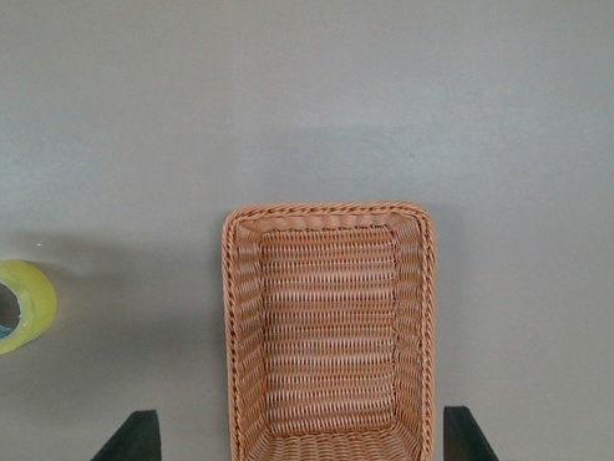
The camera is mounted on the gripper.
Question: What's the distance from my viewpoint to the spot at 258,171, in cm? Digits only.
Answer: 61.2

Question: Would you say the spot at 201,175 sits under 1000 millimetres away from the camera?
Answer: yes

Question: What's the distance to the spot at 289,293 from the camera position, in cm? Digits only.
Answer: 62.0

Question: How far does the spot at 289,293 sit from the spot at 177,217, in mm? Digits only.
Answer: 172

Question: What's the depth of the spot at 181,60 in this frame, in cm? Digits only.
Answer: 60.5

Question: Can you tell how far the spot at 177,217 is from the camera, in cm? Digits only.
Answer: 62.1

